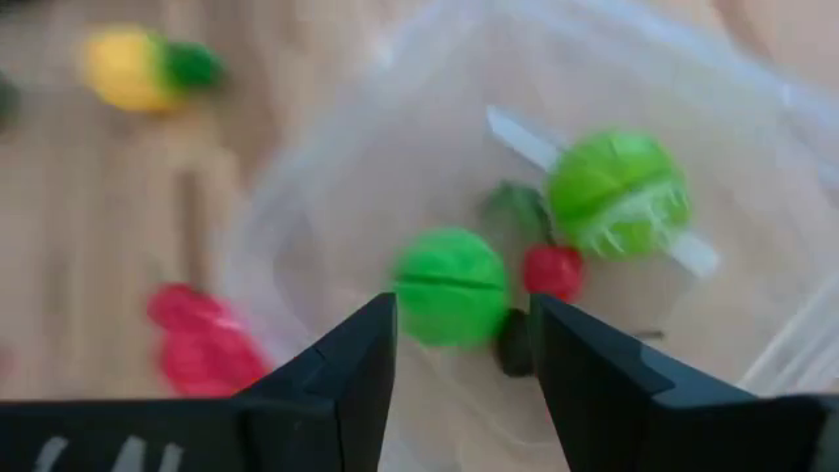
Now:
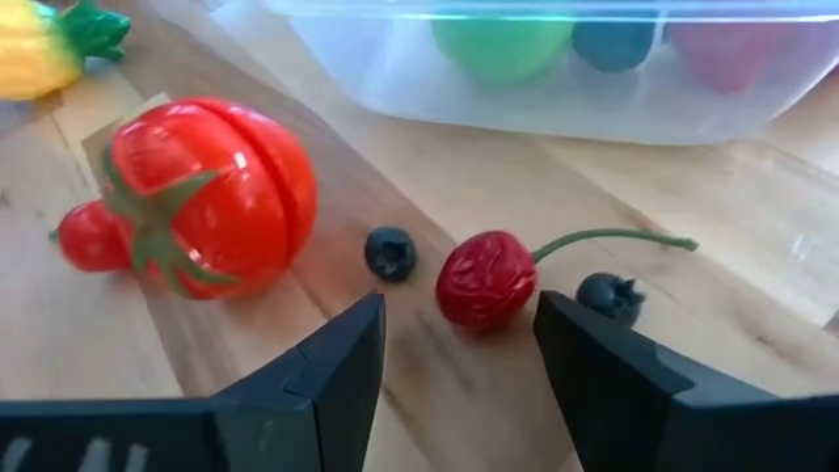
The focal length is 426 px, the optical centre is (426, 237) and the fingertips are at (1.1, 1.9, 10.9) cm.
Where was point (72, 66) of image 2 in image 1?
[175, 95]
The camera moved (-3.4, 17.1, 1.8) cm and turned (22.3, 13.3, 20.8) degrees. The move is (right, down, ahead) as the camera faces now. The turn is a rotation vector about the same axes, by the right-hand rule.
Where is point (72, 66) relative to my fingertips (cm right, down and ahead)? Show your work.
In image 1: (175, 95)
Lens distortion: small
Without the rotation = (175, 95) rotated by (-22.3, -13.3, -20.8) degrees = (12, 388)
Parallax in y = 388 − 66 = 322 px
Pixels from centre = 388 − 237 = 151 px
Depth = (focal length × move down − pixels from centre × move ahead) / parallax = (426 × 17.1 − 151 × 1.8) / 322 = (7284.6 − 271.8) / 322 = 7012.8 / 322 = 21.8 cm
Right of the camera ≈ -18.4 cm
Down from the camera ≈ -8.9 cm
Offset = (right, down, depth) − fingertips = (-18.4, -8.9, 21.8) − (1.1, 1.9, 10.9) = (-19.5, -10.8, 10.9) cm
Would closing now pinch that exact spot? no
